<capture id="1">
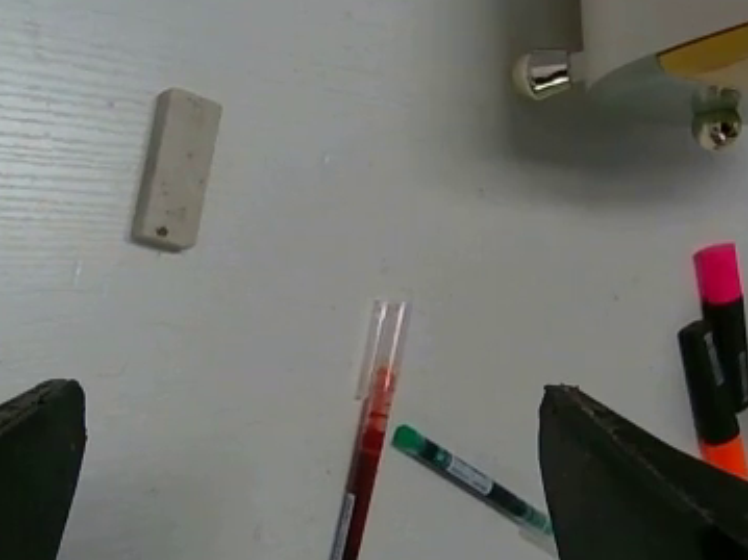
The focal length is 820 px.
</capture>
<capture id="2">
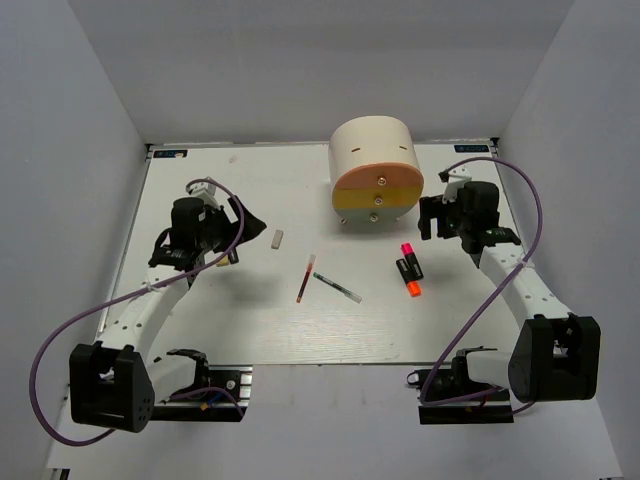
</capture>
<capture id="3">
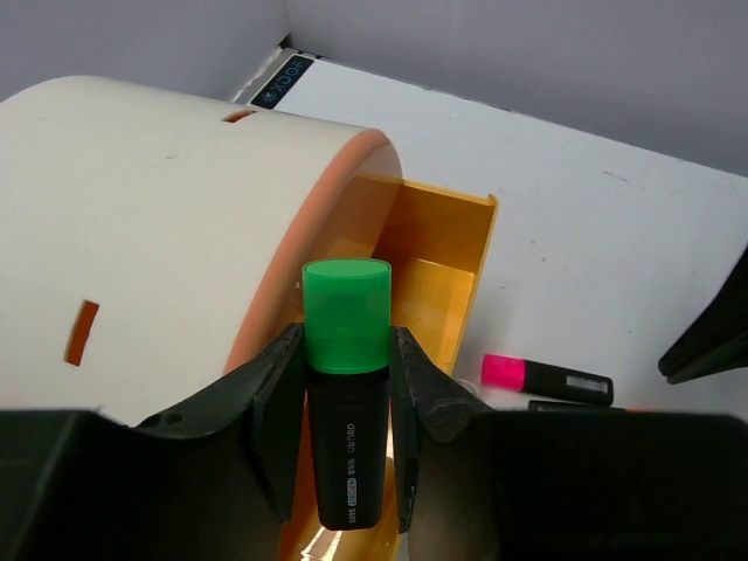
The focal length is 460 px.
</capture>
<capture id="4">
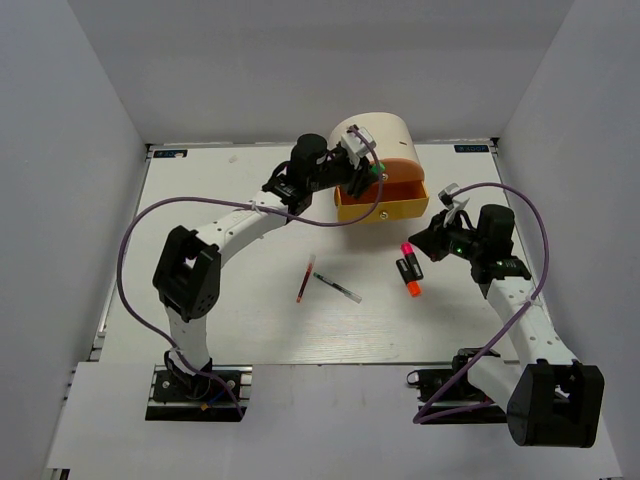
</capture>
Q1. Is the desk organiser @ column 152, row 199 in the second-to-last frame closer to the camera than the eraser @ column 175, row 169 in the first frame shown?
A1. Yes

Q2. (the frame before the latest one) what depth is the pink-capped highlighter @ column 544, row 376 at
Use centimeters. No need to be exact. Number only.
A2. 37

